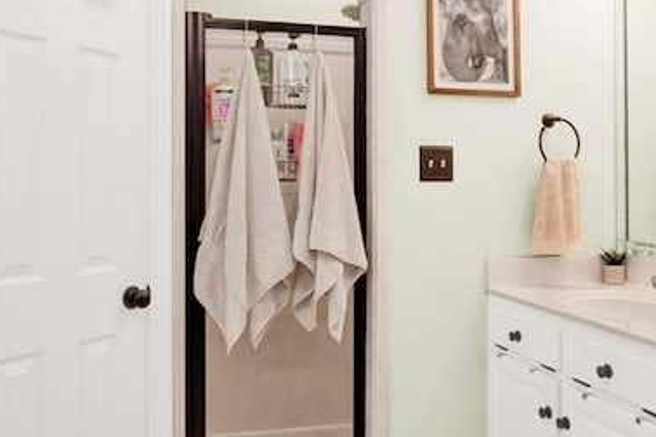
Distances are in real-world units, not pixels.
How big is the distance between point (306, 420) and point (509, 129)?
1.34 metres

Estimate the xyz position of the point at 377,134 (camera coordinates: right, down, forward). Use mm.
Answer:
(165, -282, 2257)

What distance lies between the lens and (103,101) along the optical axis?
187 cm

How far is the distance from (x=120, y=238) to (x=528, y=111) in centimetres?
149

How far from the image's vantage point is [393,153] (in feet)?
7.60

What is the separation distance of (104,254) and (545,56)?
5.50 feet

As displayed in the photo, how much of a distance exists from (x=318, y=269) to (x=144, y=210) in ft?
1.85

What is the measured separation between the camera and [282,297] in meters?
2.23

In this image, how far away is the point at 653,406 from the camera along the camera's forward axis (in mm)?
1670

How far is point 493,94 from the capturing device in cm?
241

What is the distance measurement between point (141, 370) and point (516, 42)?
5.50ft

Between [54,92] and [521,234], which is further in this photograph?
[521,234]

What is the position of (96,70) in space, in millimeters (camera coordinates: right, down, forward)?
(-638, -409, 1850)

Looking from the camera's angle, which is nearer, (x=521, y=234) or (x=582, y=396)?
(x=582, y=396)

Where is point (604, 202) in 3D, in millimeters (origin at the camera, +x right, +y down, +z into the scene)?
(1037, -64, 2560)

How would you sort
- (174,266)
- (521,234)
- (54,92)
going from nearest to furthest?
1. (54,92)
2. (174,266)
3. (521,234)

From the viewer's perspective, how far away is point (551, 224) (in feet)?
7.91

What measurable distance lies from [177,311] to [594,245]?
60.3 inches

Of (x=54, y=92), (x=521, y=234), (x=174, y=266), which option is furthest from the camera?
(x=521, y=234)

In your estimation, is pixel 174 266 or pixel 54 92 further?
pixel 174 266

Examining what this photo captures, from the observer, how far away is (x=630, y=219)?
251cm

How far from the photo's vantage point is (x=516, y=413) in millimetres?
2253

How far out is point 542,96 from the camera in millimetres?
2474
